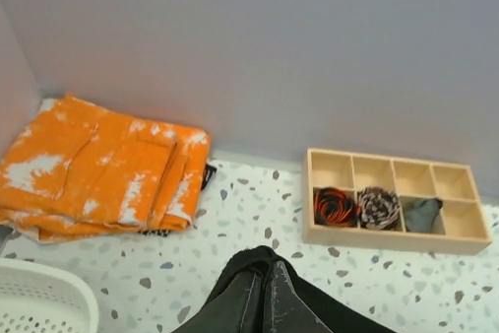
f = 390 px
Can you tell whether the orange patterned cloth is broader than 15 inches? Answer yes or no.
no
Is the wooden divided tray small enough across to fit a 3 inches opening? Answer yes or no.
no
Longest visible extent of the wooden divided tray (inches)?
12.3 inches
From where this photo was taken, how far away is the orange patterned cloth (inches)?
22.7 inches
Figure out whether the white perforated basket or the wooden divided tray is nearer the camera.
the white perforated basket
